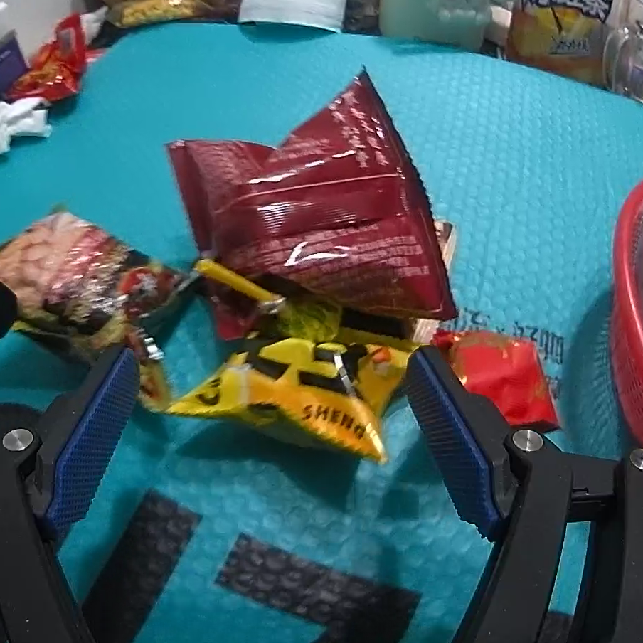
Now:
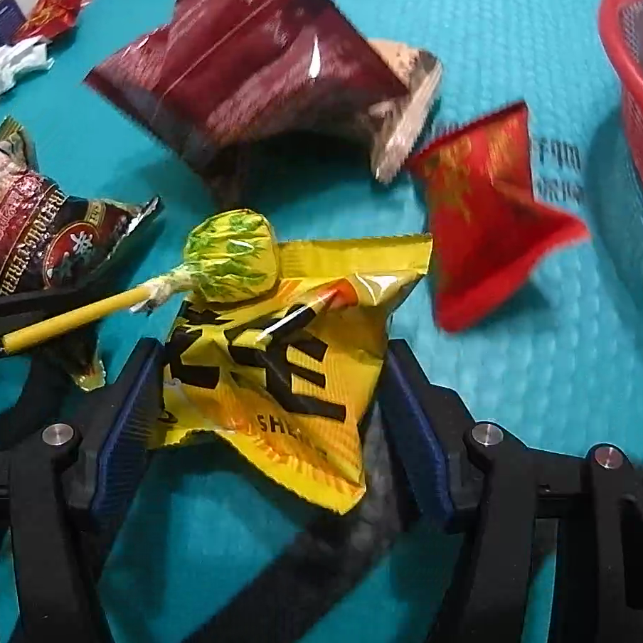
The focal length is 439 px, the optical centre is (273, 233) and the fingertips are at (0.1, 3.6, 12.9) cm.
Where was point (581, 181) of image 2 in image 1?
[560, 373]
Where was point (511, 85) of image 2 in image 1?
[514, 263]
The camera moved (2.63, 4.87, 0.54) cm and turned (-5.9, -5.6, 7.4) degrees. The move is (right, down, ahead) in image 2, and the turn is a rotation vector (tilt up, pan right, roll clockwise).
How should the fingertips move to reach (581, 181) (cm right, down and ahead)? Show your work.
Match in image 1: (560, 373)
Lens distortion: too large to triangulate
Depth by eye: about 14.1 cm
Right of the camera: about 12.1 cm
Down from the camera: about -2.1 cm
From the fingertips = (right, down, depth) - fingertips = (12.1, -2.1, 14.1) - (0.1, 3.6, 12.9) = (12.0, -5.7, 1.2) cm
Between the fingers? no
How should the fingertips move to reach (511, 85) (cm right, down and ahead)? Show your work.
Match in image 1: (514, 263)
Lens distortion: too large to triangulate
Depth by eye: about 17.6 cm
Right of the camera: about 11.2 cm
Down from the camera: about -6.9 cm
From the fingertips = (right, down, depth) - fingertips = (11.2, -6.9, 17.6) - (0.1, 3.6, 12.9) = (11.1, -10.5, 4.7) cm
Between the fingers? no
